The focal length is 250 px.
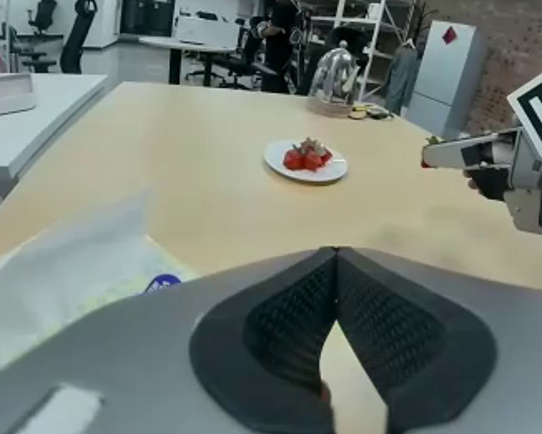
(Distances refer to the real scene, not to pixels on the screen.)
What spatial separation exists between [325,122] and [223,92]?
0.357 m

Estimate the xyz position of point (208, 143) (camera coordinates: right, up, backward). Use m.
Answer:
(-0.120, 0.130, -0.463)

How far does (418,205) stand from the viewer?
374 millimetres

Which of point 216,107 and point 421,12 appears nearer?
point 216,107

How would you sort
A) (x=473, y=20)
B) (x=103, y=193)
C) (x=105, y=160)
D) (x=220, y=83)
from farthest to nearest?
(x=220, y=83) > (x=473, y=20) > (x=105, y=160) > (x=103, y=193)

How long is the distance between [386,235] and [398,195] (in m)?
0.113

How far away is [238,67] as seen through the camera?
2844 mm

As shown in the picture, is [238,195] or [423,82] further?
[423,82]

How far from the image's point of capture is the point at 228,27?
195.3cm

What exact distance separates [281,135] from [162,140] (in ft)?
0.814

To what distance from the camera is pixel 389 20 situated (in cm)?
234.9

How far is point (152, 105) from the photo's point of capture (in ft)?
1.894

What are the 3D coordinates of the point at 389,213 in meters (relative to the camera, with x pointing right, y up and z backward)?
(0.173, -0.002, -0.352)

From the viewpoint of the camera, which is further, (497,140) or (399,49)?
(399,49)

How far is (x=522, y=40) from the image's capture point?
4.193ft

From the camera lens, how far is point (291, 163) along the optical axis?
0.407 metres

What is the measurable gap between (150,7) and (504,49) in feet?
22.837

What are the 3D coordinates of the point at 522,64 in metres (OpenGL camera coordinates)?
(2.529, 1.365, -1.392)

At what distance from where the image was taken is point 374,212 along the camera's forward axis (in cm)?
35.3

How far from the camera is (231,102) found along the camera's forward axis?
0.684 m

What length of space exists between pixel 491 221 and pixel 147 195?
53.3 centimetres

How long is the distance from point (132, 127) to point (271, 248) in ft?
1.278

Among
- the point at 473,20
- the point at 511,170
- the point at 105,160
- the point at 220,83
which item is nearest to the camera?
the point at 511,170
